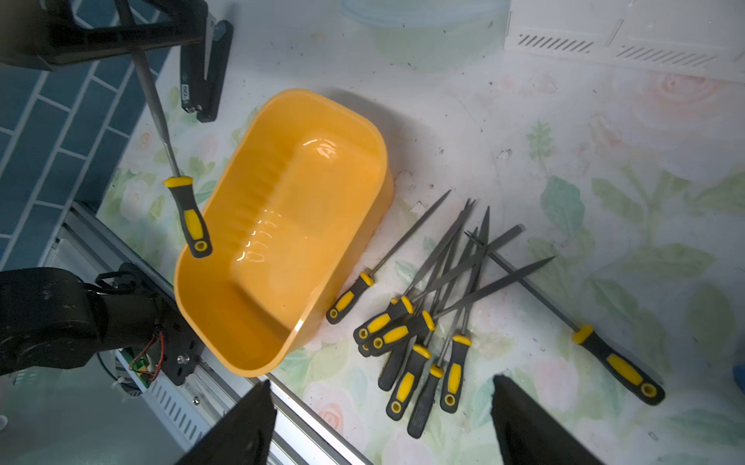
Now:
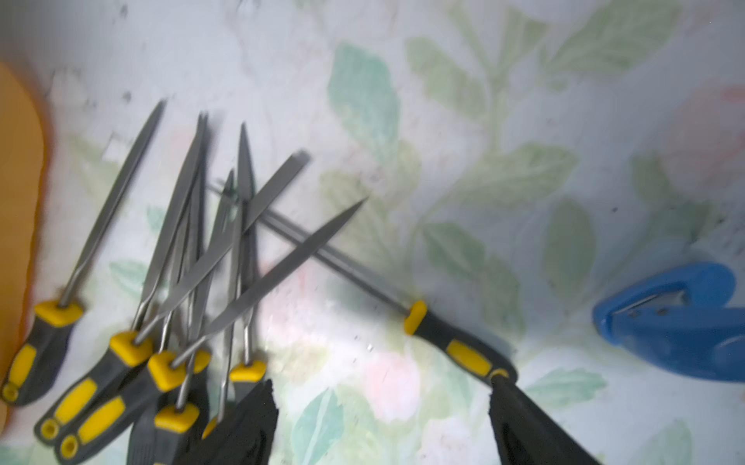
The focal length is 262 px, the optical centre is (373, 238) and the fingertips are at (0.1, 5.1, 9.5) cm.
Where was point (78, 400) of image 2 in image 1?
[380, 322]
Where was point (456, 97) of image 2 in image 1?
[623, 211]
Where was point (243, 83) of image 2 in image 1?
[493, 188]
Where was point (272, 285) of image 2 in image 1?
[489, 292]
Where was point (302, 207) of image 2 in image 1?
[513, 253]
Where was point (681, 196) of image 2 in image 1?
out of view
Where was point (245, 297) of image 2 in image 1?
[472, 296]
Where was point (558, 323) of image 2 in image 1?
[701, 371]
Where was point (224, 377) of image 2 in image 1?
[447, 340]
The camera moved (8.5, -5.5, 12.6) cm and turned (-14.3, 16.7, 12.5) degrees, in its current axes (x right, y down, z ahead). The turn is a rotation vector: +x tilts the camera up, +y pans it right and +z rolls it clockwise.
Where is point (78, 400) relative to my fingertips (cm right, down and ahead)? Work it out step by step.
Same point in image 1: (380, 322)
Lens distortion: small
Corrected for the turn = (380, 322) rotated by (14.3, -16.7, -12.5) degrees = (315, 260)
Parallax in x = 315 - 78 = 237 px
Pixels from centre = 315 - 373 = -58 px
Depth = (focal length · move right - pixels from centre · move ahead) / parallax = (262 · 8.5 - (-58) · 12.6) / 237 = (2227 - (-730.8)) / 237 = 2957.8 / 237 = 12.5 cm
Right of the camera ≈ -14.1 cm
Down from the camera ≈ 7.2 cm
From the fingertips = (right, down, depth) - fingertips = (-14.1, 7.2, 12.5) - (0.1, 5.1, 9.5) = (-14.2, 2.1, 3.0) cm
Is that point where the fingertips would close? no
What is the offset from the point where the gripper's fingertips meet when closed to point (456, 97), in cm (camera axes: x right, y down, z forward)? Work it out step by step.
Same point in image 1: (623, 211)
Lens distortion: small
Corrected for the turn = (623, 211) rotated by (14.3, -16.7, -12.5) degrees = (503, 113)
Parallax in x = 503 - 456 = 47 px
Pixels from centre = 503 - 373 = 130 px
Depth = (focal length · move right - pixels from centre · move ahead) / parallax = (262 · 8.5 - 130 · 12.6) / 47 = (2227 - 1638) / 47 = 589 / 47 = 12.5 cm
Right of the camera ≈ 4.0 cm
Down from the camera ≈ -6.2 cm
From the fingertips = (right, down, depth) - fingertips = (4.0, -6.2, 12.5) - (0.1, 5.1, 9.5) = (3.9, -11.3, 3.0) cm
Is that point where the fingertips would close? no
